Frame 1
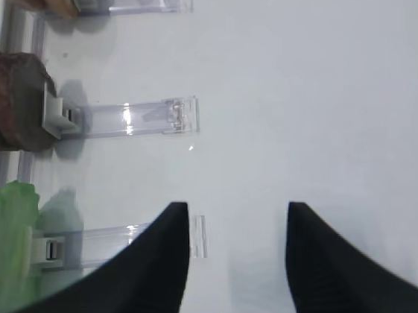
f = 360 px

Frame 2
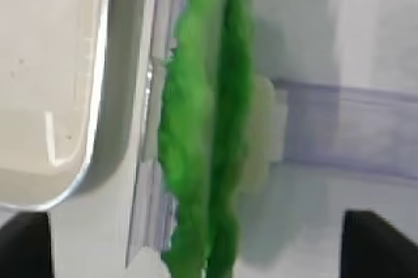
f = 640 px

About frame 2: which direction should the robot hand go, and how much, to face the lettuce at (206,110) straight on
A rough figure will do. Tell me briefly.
Adjust 0.00 meters right and 0.02 meters up.
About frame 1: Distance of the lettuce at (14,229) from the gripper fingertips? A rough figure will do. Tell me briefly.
0.23 meters from the fingertips.
